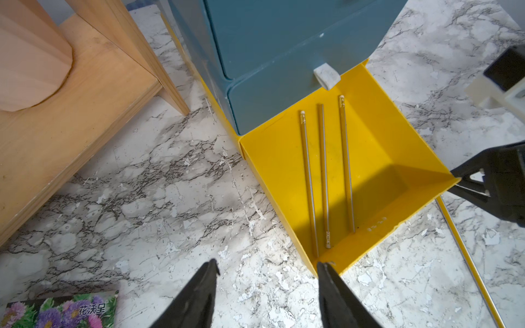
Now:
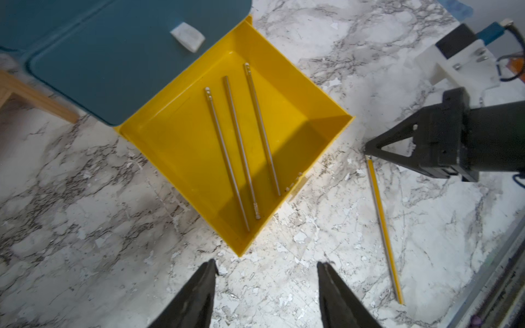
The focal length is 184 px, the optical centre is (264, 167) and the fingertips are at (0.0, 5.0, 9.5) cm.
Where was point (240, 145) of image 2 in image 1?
[323, 172]
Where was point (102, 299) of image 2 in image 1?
[180, 275]
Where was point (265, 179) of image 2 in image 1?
[341, 211]
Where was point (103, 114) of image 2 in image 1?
[241, 127]
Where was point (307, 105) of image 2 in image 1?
[397, 150]
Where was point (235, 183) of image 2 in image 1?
[313, 207]
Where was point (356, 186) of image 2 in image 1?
[432, 245]
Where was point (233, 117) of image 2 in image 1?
[321, 144]
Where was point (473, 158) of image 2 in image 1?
out of view
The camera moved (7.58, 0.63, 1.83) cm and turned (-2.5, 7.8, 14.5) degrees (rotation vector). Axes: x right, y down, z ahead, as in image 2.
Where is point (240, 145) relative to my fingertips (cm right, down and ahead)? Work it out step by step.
Match in image 1: (323, 172)
Lens distortion: small
Corrected for the turn = (323, 172) rotated by (2.5, -7.8, -14.5) degrees = (295, 153)
Parallax in x = 295 - 240 = 55 px
Pixels from centre = 295 - 264 = 31 px
Depth = (focal length × move right - pixels from centre × move ahead) / parallax = (184 × 7.58 - 31 × 1.83) / 55 = (1394.72 - 56.73) / 55 = 1337.99 / 55 = 24.3 cm
Right of the camera ≈ -3.2 cm
Down from the camera ≈ -2.6 cm
Offset = (right, down, depth) - fingertips = (-3.2, -2.6, 24.3) - (0.0, 5.0, 9.5) = (-3.2, -7.6, 14.8) cm
Would closing now pinch that exact spot? no
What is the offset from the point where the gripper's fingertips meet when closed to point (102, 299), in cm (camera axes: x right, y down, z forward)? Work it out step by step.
Match in image 1: (180, 275)
Lens distortion: small
Corrected for the turn = (180, 275) rotated by (2.5, -7.8, -14.5) degrees = (182, 292)
Parallax in x = 182 - 102 = 80 px
Pixels from centre = 182 - 264 = -82 px
Depth = (focal length × move right - pixels from centre × move ahead) / parallax = (184 × 7.58 - (-82) × 1.83) / 80 = (1394.72 - (-150.06)) / 80 = 1544.78 / 80 = 19.3 cm
Right of the camera ≈ -17.1 cm
Down from the camera ≈ 13.0 cm
Offset = (right, down, depth) - fingertips = (-17.1, 13.0, 19.3) - (0.0, 5.0, 9.5) = (-17.1, 8.0, 9.8) cm
Would closing now pinch that exact spot? no
